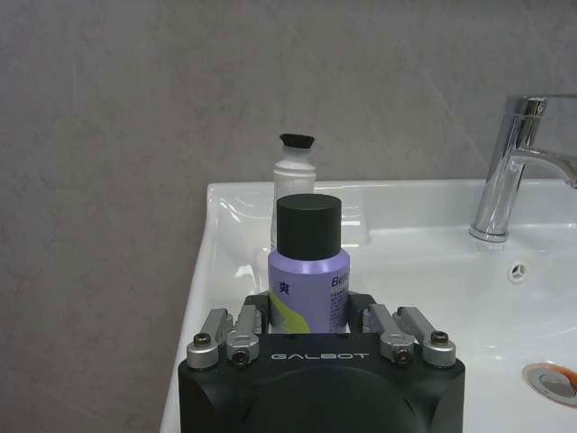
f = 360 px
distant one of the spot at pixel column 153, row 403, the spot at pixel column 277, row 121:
The spot at pixel column 153, row 403.
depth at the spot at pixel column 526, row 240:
0.50 m.
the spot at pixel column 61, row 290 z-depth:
0.50 m.
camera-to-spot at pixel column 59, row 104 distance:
0.43 m.
